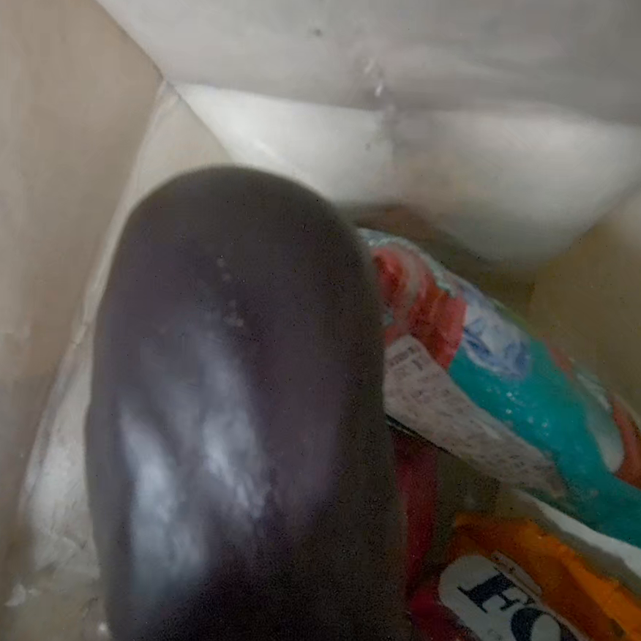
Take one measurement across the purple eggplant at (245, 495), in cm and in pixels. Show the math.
Actual size ≈ 4.6 cm
Opposite edges: (90, 509), (396, 482)
Apparent size = √((396 − 90)² + (509 − 482)²) = 307 px
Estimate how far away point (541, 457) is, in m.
0.119
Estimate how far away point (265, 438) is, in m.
0.064
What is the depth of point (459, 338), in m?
0.112
